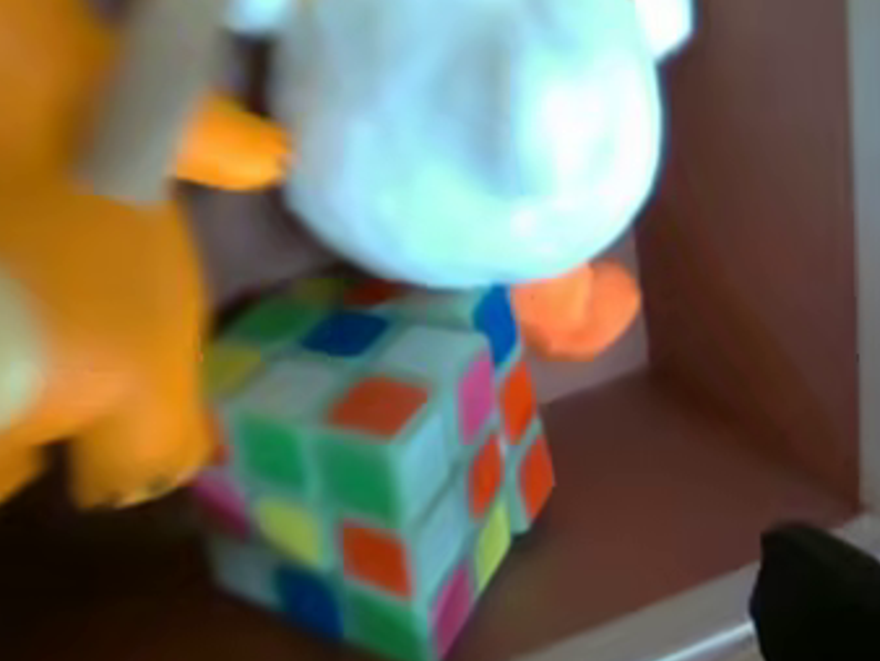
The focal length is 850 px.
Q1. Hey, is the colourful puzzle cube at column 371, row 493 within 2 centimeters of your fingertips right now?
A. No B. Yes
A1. A. No

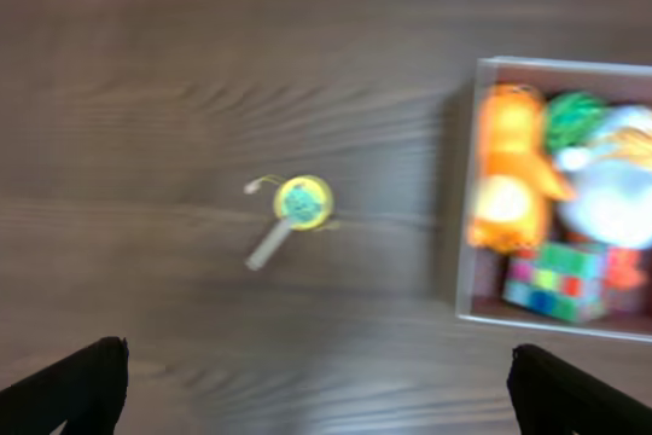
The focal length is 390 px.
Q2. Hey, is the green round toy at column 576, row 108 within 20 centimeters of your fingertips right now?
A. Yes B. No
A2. B. No

